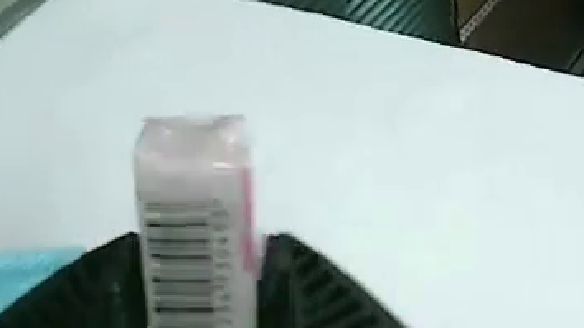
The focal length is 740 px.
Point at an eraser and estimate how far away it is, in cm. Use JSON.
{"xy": [192, 233], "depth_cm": 12.1}
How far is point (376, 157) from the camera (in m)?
0.399
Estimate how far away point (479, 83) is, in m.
0.420
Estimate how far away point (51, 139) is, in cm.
47.7
